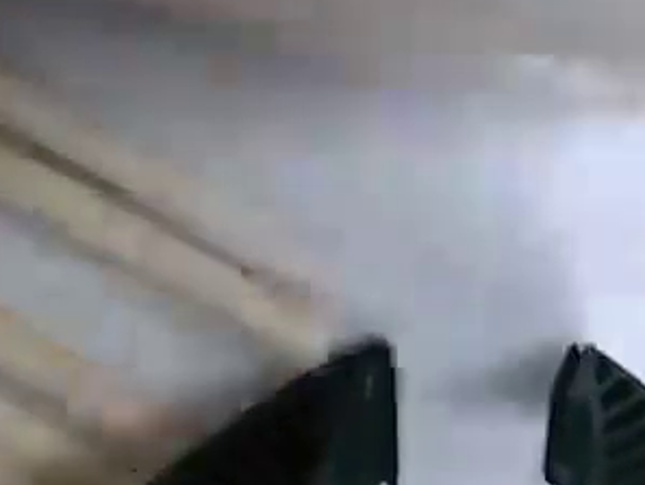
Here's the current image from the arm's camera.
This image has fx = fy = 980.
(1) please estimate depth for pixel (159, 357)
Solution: That's 12.3 cm.
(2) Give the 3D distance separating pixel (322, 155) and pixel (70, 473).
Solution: 4.9 cm
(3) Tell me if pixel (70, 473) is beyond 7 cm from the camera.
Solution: yep
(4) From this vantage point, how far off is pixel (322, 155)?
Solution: That's 12.3 cm.
